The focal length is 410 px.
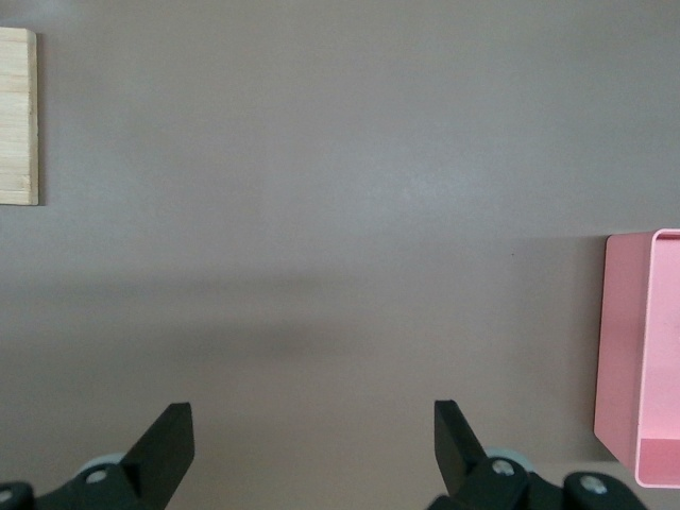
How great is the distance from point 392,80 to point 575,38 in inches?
10.10

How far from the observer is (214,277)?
0.588 meters

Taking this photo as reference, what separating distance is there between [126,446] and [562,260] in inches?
27.26

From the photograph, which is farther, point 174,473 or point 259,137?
point 259,137

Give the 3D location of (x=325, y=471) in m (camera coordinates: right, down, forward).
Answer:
(-0.025, 0.319, 0.608)

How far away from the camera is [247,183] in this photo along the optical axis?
0.578m

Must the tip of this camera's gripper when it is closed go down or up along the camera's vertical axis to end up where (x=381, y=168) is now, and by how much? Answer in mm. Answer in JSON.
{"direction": "up", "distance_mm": 183}

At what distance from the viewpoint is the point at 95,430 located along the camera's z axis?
0.606m

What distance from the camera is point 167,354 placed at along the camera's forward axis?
59.7 cm

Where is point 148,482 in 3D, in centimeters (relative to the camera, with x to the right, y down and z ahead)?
(-5.5, 6.5, 11.6)

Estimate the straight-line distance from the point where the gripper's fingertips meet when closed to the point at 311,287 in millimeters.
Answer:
426

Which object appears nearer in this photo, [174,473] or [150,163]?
[174,473]

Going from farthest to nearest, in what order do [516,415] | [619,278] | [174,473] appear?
1. [516,415]
2. [619,278]
3. [174,473]

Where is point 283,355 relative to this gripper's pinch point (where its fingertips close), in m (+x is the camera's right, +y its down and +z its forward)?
(-0.075, 0.083, 0.432)

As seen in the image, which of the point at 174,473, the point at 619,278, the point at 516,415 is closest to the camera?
the point at 174,473

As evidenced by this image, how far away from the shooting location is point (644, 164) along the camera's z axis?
0.571 m

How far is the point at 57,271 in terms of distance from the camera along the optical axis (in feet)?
1.929

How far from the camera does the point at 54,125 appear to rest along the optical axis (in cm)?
57.3

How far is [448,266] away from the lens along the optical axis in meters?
0.585

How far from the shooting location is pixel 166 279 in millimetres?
589

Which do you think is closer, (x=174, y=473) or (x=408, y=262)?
(x=174, y=473)

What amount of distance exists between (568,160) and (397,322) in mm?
330

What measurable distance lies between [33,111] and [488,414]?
774 mm

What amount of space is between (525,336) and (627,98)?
1.182 ft

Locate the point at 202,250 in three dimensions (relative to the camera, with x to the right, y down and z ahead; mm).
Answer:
(-200, -9, 585)

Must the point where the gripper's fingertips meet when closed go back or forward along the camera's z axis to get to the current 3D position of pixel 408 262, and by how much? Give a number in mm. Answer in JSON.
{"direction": "forward", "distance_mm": 421}

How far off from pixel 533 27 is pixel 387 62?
0.676 ft
